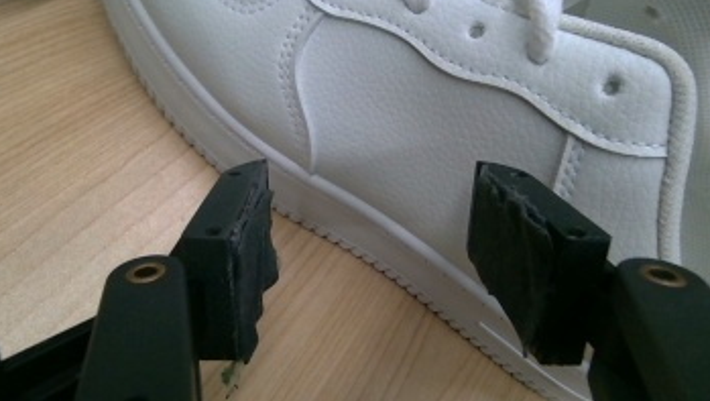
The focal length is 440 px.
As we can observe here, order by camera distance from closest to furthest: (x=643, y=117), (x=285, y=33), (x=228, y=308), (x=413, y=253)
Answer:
(x=228, y=308) → (x=643, y=117) → (x=285, y=33) → (x=413, y=253)

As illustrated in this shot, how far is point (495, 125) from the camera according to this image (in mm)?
110

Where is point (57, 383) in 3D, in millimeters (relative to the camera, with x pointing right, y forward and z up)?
(-43, 62, -27)

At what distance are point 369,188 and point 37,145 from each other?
0.356 ft

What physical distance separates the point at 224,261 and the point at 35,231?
95 mm

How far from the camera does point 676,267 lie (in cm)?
7.3

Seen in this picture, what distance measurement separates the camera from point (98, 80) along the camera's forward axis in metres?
0.15

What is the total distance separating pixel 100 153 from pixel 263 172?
8.0cm

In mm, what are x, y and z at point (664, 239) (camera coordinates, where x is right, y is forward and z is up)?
(69, 103, -9)

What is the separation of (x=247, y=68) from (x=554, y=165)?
3.40 inches

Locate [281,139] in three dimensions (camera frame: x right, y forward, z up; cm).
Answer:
(-2.2, 13.3, 1.9)

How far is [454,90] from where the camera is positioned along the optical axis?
0.367 feet

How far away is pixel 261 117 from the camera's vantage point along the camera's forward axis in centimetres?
13.1

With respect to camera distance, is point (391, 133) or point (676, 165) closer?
point (676, 165)

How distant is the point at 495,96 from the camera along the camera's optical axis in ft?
0.35

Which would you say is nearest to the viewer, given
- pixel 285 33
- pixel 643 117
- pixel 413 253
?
pixel 643 117

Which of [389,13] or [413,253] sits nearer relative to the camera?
[389,13]

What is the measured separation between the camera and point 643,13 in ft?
0.40

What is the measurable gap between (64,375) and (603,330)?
84mm

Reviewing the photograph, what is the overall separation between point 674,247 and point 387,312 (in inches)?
3.51

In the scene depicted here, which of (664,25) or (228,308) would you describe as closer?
(228,308)

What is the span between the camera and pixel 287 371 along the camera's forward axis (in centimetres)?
14.2

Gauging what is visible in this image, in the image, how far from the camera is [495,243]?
0.300 ft
